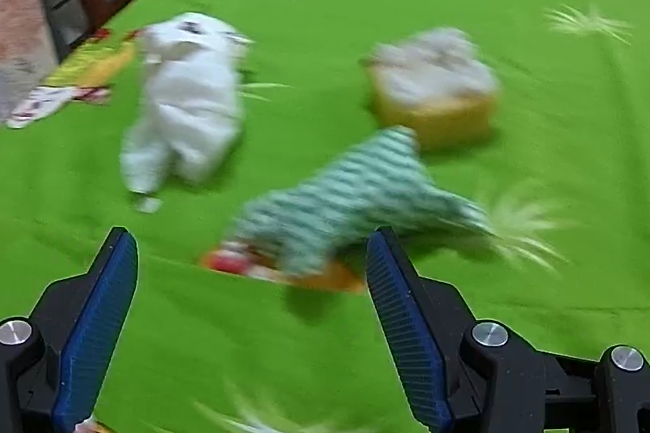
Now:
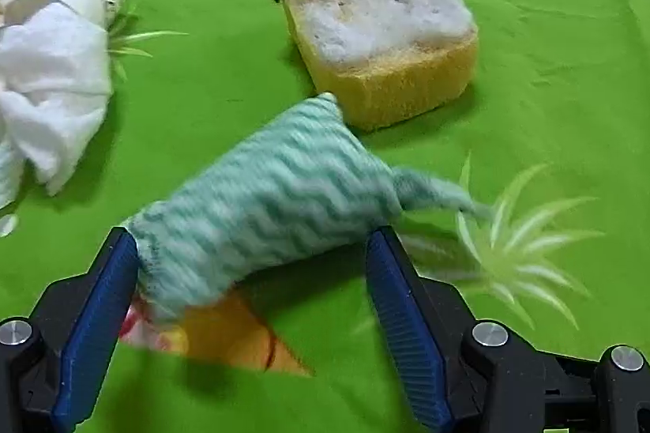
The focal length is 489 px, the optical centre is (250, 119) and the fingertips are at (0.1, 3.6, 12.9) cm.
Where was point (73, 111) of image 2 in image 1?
[218, 125]
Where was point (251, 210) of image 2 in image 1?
[346, 199]
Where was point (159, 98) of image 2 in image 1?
[274, 129]
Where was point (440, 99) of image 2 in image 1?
[467, 133]
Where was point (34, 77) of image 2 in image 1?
[190, 98]
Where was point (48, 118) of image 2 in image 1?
[201, 127]
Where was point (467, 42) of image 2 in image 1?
[489, 96]
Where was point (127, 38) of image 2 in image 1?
[247, 86]
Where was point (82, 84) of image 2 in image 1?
[224, 109]
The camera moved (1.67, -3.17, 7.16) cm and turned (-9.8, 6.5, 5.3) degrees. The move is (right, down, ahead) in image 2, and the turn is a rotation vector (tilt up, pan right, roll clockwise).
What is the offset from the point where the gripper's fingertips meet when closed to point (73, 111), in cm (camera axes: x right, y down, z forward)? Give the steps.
Same point in image 1: (218, 125)
Lens distortion: too large to triangulate
Depth by eye: about 16.1 cm
Right of the camera: about -6.1 cm
Down from the camera: about -0.3 cm
From the fingertips = (right, down, depth) - fingertips = (-6.1, -0.3, 16.1) - (0.1, 3.6, 12.9) = (-6.2, -3.9, 3.2) cm
Between the fingers? no
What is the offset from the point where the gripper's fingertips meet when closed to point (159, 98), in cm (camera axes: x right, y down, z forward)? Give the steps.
Same point in image 1: (274, 129)
Lens distortion: small
With the camera's turn undone = (274, 129) rotated by (9.8, -6.5, -5.3) degrees = (215, 45)
Disparity in x = 215 - 159 = 56 px
Pixels from centre = 215 - 250 = -35 px
Depth = (focal length * move right - pixels from centre * move ahead) / disparity = (489 * 1.67 - (-35) * 7.16) / 56 = (816.63 - (-250.6)) / 56 = 1067.23 / 56 = 19.1 cm
Right of the camera = (x - centre x) * depth / focal length = (159 - 250) * 19.1 / 489 = -3.6 cm
Down from the camera = (y - centre y) * depth / focal length = (98 - 119) * 19.1 / 489 = -0.8 cm
From the fingertips = (right, down, depth) - fingertips = (-3.6, -0.8, 19.1) - (0.1, 3.6, 12.9) = (-3.7, -4.4, 6.2) cm
Between the fingers? no
